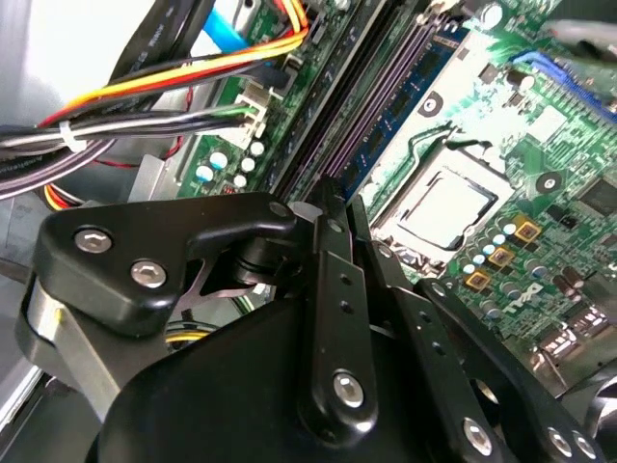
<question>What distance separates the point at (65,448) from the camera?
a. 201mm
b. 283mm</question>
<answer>a</answer>
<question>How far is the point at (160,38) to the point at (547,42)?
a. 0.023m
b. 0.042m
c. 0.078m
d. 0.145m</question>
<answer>d</answer>
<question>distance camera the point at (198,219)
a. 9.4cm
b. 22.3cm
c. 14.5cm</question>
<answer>a</answer>
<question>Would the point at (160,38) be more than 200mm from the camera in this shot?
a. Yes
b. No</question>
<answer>b</answer>
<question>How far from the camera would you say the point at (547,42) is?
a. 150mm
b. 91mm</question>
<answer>a</answer>
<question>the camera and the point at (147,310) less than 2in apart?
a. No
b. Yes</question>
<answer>a</answer>
